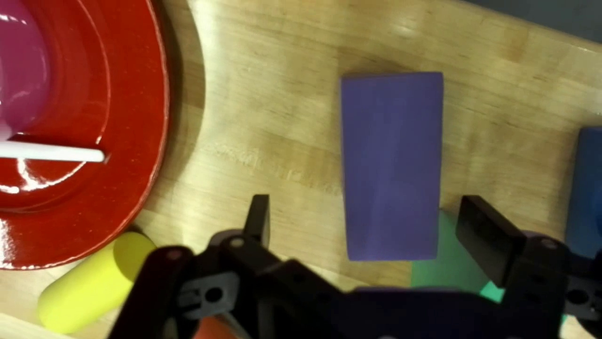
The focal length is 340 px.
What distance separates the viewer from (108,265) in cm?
21.0

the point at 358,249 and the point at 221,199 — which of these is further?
the point at 221,199

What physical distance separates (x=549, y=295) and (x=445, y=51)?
0.469 ft

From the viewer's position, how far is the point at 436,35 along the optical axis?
18.7 cm

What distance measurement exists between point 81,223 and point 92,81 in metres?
0.09

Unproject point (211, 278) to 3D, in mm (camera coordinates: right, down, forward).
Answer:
(-28, 34, 109)

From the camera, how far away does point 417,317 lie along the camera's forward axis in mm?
85

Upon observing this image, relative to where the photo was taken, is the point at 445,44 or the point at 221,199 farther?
the point at 221,199

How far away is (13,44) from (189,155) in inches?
4.13

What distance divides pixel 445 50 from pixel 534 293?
0.468 ft

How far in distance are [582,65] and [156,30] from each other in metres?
0.23

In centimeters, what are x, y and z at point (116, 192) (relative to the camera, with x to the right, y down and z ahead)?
(-11.5, 1.4, 21.4)

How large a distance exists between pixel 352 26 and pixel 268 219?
0.12 metres

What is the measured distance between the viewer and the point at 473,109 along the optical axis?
0.20m

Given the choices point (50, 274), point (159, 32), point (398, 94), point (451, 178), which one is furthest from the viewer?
point (50, 274)

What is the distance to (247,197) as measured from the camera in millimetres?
226

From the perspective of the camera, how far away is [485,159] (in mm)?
203

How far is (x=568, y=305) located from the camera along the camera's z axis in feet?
0.37

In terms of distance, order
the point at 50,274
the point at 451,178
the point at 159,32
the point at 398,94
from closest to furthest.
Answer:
the point at 398,94 → the point at 159,32 → the point at 451,178 → the point at 50,274

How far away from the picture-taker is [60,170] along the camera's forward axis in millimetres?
229

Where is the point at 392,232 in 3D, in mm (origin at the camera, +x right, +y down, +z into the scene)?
(37, 26, 140)

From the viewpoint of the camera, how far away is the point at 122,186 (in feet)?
0.70

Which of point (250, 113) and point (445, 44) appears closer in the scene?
point (445, 44)
